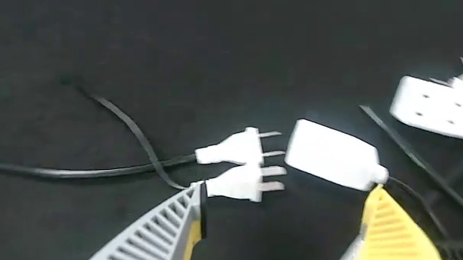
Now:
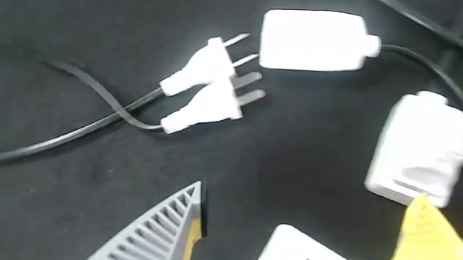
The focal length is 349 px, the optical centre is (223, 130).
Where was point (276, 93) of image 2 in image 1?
[294, 190]
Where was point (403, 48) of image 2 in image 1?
[402, 182]
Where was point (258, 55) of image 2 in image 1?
[284, 153]
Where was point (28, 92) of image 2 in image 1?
[79, 125]
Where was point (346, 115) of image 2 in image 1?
[346, 224]
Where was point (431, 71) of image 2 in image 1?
[421, 207]
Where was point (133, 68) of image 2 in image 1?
[176, 131]
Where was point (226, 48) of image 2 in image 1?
[260, 138]
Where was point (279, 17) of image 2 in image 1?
[308, 127]
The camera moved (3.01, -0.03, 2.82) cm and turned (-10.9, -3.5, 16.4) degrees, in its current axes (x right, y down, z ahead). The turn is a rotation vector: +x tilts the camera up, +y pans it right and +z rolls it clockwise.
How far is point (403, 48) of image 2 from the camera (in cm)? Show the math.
Match in image 1: (402, 182)
Lens distortion: small
Corrected for the turn = (402, 182) rotated by (10.9, 3.5, -16.4) degrees = (429, 59)
Disparity in x = 429 - 403 = 26 px
Pixels from centre = 429 - 223 = 206 px
Depth = (focal length * move right - pixels from centre * move ahead) / disparity = (349 * 3.01 - 206 * 2.82) / 26 = (1050.49 - 580.92) / 26 = 469.57 / 26 = 18.1 cm
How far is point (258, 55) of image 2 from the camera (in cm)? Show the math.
Match in image 1: (284, 153)
Lens distortion: small
Corrected for the turn = (284, 153) rotated by (10.9, 3.5, -16.4) degrees = (301, 65)
Disparity in x = 301 - 258 = 43 px
Pixels from centre = 301 - 223 = 78 px
Depth = (focal length * move right - pixels from centre * move ahead) / disparity = (349 * 3.01 - 78 * 2.82) / 43 = (1050.49 - 219.96) / 43 = 830.53 / 43 = 19.3 cm
